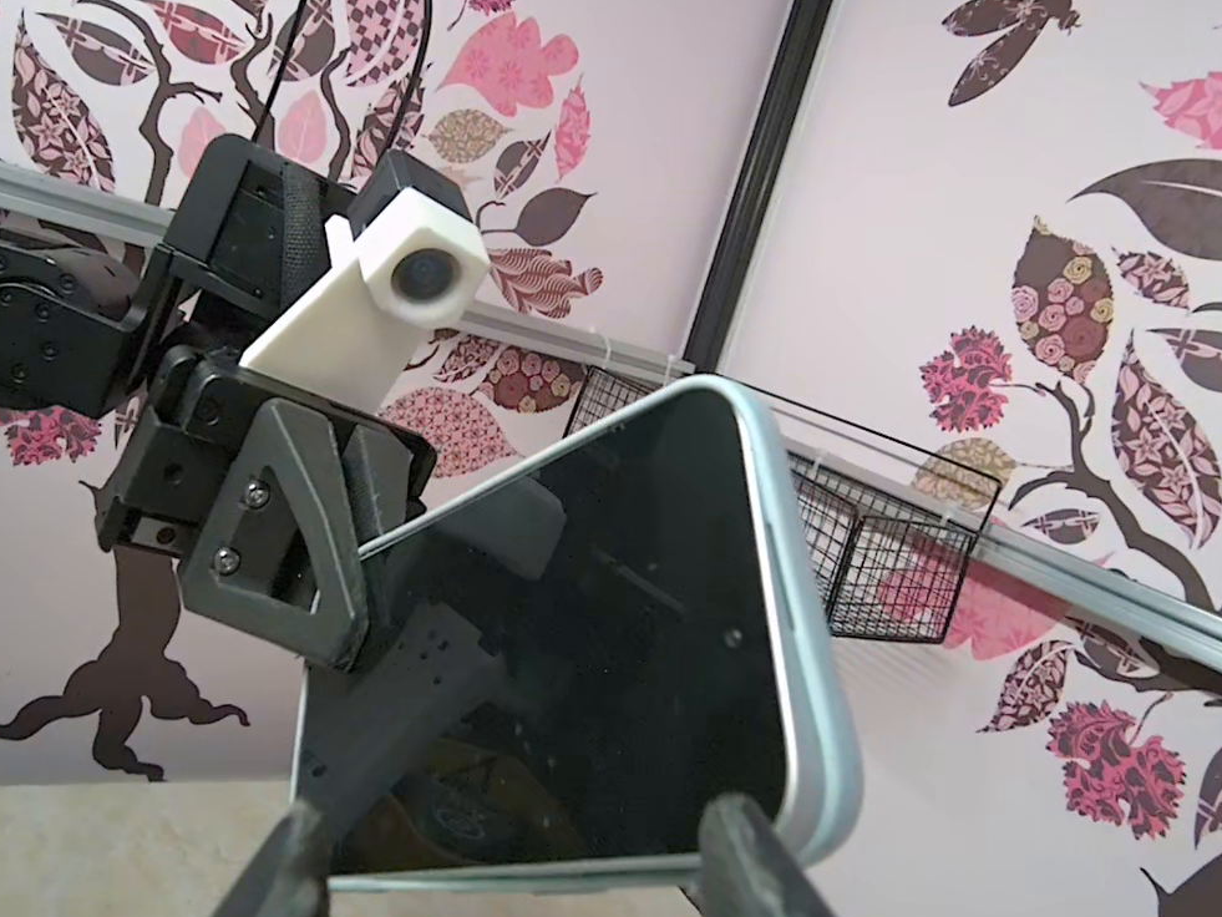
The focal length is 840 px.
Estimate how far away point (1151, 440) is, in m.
0.601
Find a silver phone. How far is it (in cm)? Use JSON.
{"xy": [592, 673], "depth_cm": 14.8}
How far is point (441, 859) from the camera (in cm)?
16.7
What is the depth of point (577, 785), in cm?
14.4
